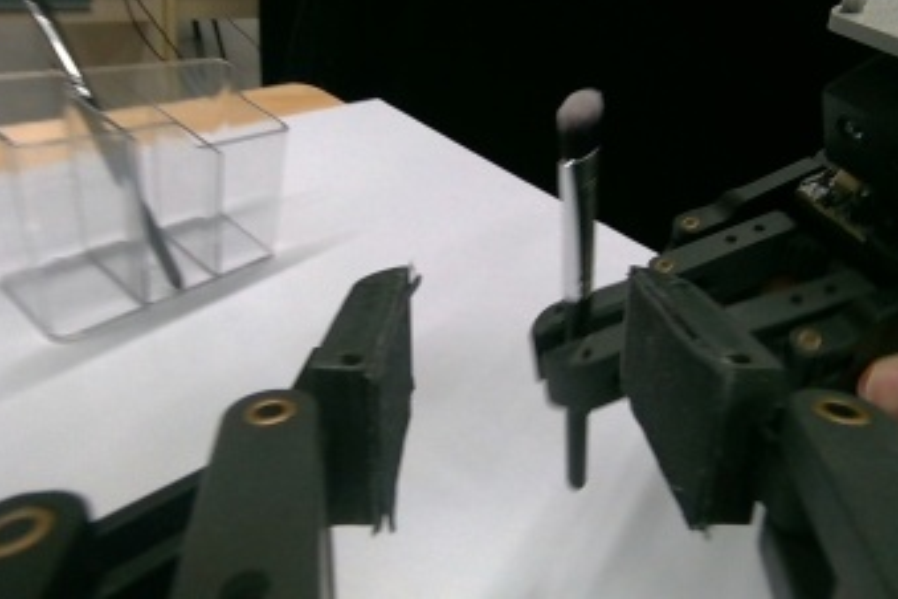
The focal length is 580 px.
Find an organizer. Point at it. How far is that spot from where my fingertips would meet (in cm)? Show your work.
Where the fingertips would meet: pixel (510, 318), depth: about 11.4 cm
Organizer: pixel (162, 157), depth: about 25.3 cm
Ahead = object depth - fingertip depth = 25.3 - 11.4 = 13.9 cm
Right of the fingertips: about -14.2 cm
Down from the fingertips: about -6.2 cm
Distance = sqrt(ahead^2 + right^2 + down^2) = sqrt(13.9^2 + (-14.2)^2 + (-6.2)^2) = 20.8 cm
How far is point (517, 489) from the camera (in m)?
0.27
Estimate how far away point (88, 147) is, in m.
0.23
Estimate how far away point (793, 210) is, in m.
0.19
